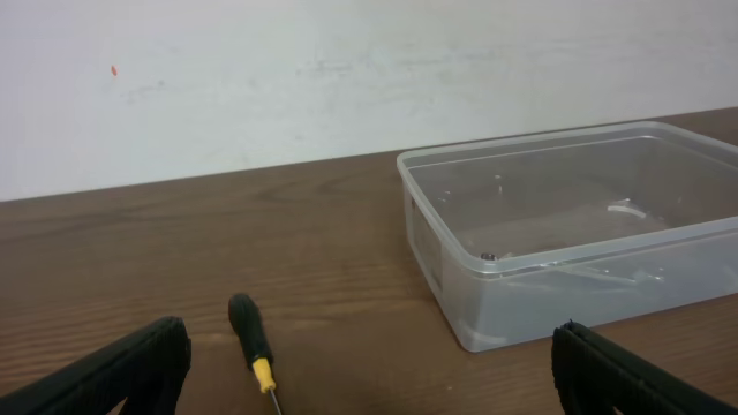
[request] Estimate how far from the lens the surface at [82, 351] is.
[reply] 31 cm
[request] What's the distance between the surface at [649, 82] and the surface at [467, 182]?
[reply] 50 cm
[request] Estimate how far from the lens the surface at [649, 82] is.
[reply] 64 cm
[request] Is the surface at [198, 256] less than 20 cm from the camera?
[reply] no
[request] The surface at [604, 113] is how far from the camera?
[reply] 65 cm
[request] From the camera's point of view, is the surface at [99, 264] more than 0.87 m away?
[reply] no
